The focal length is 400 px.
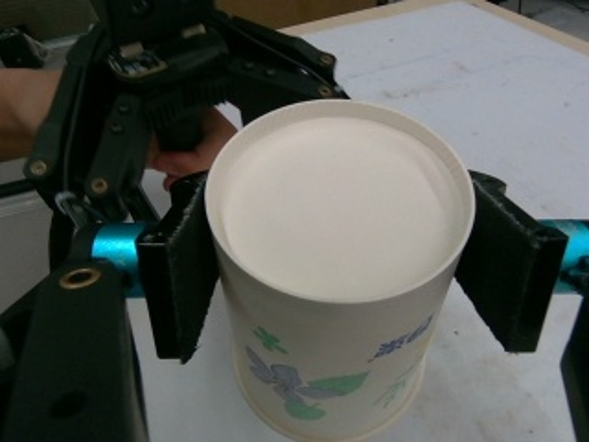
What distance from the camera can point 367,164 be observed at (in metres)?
0.092

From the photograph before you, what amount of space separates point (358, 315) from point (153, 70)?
0.438 feet

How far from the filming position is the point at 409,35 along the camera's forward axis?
48.5 centimetres

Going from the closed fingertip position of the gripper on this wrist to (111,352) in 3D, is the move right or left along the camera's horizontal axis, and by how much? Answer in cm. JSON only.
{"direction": "left", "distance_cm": 3.5}

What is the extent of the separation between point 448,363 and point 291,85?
0.510ft

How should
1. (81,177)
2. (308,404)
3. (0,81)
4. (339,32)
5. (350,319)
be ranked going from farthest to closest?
(339,32), (0,81), (81,177), (308,404), (350,319)

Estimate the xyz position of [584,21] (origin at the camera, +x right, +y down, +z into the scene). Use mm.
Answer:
(1542, -1063, 2082)

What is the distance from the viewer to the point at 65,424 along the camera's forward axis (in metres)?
0.044

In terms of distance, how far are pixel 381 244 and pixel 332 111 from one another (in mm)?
39

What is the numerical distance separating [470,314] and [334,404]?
150 millimetres

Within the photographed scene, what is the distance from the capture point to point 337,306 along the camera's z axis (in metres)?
0.071

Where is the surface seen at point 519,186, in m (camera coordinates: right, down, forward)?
(0.164, -0.025, 0.287)

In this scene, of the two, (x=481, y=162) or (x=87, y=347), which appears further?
(x=481, y=162)

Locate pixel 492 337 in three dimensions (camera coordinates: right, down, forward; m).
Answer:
(0.105, 0.062, 0.209)

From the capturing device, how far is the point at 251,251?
0.266 ft

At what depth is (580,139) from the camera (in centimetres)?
31.9

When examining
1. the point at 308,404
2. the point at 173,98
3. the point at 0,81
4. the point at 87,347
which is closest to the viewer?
the point at 87,347

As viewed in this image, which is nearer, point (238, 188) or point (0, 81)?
point (238, 188)

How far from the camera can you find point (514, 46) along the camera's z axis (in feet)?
1.455

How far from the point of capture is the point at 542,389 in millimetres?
189

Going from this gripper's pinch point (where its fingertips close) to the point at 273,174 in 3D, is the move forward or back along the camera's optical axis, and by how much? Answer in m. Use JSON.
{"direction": "back", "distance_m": 0.021}

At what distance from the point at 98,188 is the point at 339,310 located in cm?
10.3

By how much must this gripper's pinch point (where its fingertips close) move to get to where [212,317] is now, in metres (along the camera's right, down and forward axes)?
(-0.058, 0.050, 0.121)

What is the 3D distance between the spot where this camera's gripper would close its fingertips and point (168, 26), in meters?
0.120

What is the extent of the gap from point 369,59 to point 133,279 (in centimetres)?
43.3

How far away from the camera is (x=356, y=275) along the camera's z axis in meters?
0.077

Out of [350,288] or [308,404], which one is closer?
[350,288]
